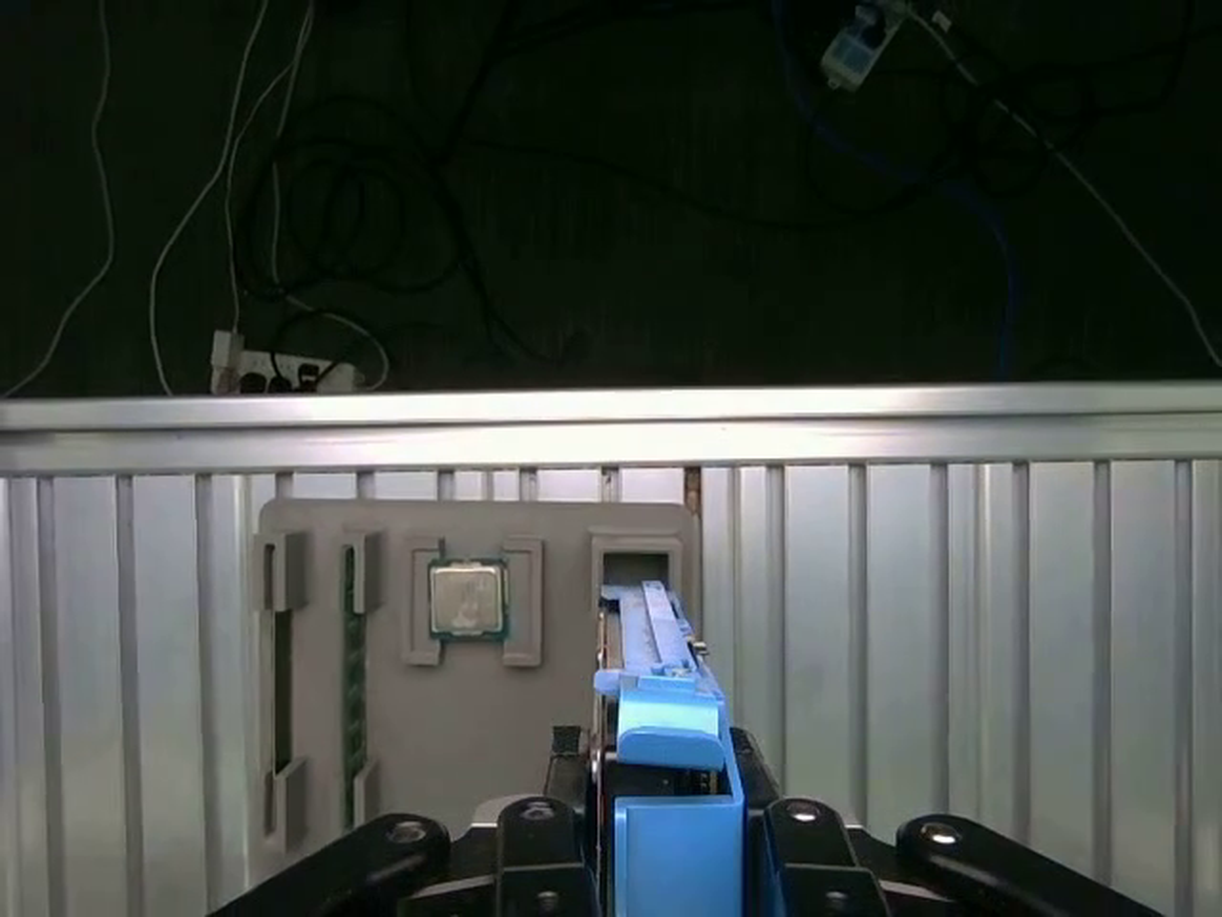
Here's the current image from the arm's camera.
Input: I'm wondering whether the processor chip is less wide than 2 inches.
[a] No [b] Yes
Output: [b]
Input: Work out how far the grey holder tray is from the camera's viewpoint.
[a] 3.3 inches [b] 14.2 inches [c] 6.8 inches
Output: [b]
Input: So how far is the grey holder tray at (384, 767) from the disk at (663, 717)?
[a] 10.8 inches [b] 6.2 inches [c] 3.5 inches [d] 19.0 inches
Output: [a]
